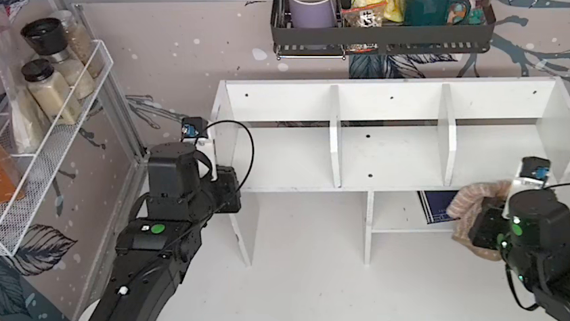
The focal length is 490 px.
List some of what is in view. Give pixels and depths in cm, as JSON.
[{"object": "clear plastic bag", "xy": [29, 126], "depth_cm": 71.6}]
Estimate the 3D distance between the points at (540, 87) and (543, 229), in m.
0.363
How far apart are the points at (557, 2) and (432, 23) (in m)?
0.347
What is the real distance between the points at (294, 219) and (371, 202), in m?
0.279
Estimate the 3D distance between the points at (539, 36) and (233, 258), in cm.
81.9
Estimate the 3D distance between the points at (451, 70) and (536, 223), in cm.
65.6
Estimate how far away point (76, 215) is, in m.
1.007
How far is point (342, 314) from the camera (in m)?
0.961
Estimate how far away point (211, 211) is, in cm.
69.7
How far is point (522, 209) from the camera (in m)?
0.582
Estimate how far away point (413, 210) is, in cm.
95.2
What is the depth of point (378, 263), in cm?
101.7
